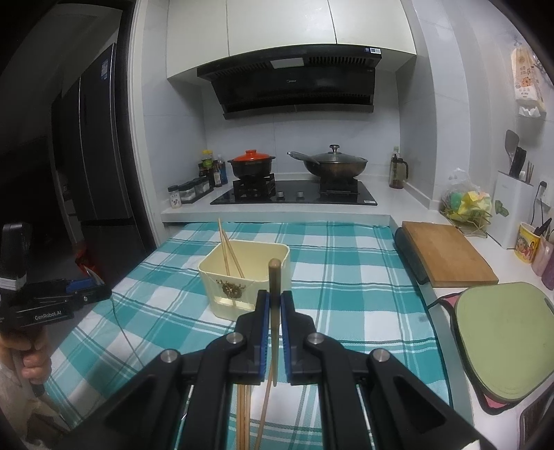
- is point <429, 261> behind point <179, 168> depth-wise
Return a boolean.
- false
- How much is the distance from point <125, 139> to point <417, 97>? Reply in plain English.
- The direct distance between point <125, 139> and point <417, 97> works out to 1.367 metres.
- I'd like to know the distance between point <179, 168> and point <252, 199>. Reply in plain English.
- The direct distance between point <179, 168> and point <252, 199> works out to 0.490 metres.
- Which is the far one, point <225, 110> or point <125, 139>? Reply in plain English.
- Between point <125, 139> and point <225, 110>, the one that lies farther from the camera is point <225, 110>.
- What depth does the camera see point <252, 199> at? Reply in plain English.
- The camera sees point <252, 199> at a depth of 0.964 metres.
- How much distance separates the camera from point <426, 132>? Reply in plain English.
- Looking through the camera, point <426, 132> is about 0.670 metres away.
